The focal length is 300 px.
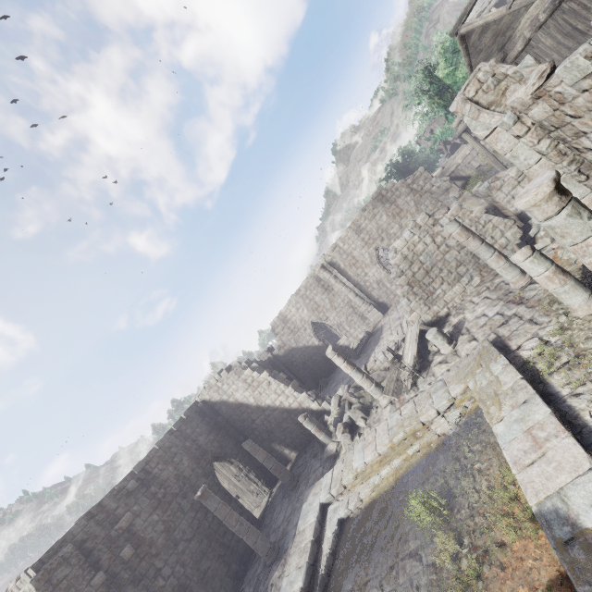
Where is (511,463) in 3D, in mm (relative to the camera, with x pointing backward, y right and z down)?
(-5742, 4172, 3257)

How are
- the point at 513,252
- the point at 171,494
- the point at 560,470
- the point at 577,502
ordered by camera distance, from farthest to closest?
1. the point at 171,494
2. the point at 513,252
3. the point at 560,470
4. the point at 577,502

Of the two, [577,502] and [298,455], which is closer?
[577,502]

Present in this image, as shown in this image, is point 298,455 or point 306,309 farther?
point 306,309

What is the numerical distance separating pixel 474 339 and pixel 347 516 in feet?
24.9

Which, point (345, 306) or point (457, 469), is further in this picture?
point (345, 306)

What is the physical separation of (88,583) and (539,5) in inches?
1085

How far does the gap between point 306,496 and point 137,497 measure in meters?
7.49

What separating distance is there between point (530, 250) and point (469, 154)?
104 feet

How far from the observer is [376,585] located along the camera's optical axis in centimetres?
722

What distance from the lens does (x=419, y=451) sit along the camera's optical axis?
30.4 ft

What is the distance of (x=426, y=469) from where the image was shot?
845 centimetres

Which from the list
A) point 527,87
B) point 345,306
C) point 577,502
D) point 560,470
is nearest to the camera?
point 577,502

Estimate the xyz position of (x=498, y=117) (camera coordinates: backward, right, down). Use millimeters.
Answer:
(-7559, 5161, -4547)

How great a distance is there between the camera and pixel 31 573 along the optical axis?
381 inches

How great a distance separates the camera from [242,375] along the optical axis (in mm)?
17672

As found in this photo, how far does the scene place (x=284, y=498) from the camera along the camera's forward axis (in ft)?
49.4

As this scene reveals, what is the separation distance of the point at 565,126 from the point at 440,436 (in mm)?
8465

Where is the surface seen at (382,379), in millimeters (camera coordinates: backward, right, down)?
(-14641, 4278, 4141)

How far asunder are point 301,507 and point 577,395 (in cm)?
1133

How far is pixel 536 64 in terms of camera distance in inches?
269

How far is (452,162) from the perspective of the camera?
32.9 metres

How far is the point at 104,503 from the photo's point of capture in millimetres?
12148
